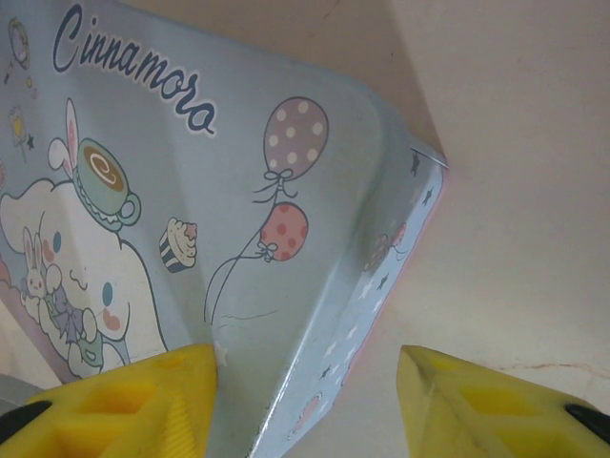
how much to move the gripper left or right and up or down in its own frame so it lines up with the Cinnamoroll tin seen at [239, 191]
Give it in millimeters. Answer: left: 16 millimeters and up: 42 millimeters
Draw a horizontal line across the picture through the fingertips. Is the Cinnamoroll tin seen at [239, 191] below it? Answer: no
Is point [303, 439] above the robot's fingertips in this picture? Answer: no
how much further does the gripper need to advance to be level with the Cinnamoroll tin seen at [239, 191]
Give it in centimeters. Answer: 1.0 centimeters
